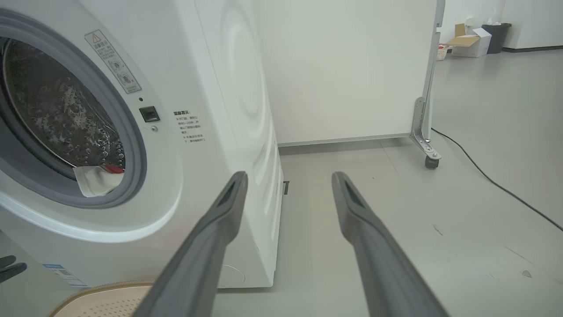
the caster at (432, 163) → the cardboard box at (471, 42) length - 265.4 centimetres
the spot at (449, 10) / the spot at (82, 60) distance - 348.6 centimetres
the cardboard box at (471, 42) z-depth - 230.2 centimetres
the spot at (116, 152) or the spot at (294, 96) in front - The spot at (116, 152)
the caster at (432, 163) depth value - 77.8 centimetres
